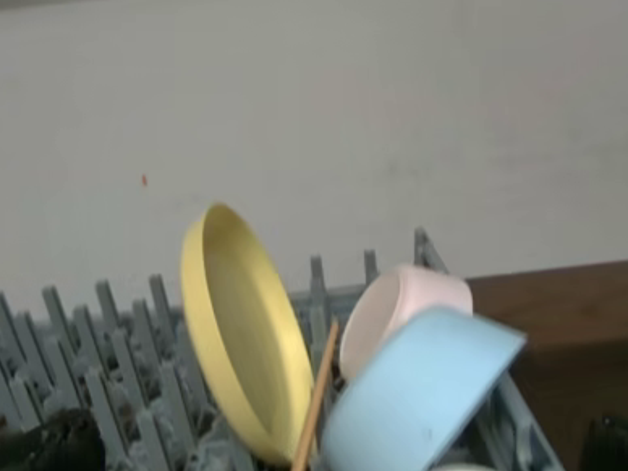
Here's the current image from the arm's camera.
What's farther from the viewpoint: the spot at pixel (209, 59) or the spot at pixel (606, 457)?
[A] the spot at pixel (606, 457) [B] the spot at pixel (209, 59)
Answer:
[B] the spot at pixel (209, 59)
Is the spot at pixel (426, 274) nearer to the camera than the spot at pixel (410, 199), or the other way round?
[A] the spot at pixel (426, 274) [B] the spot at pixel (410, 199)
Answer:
[A] the spot at pixel (426, 274)
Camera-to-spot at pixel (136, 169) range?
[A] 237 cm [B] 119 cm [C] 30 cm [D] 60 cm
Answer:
[D] 60 cm
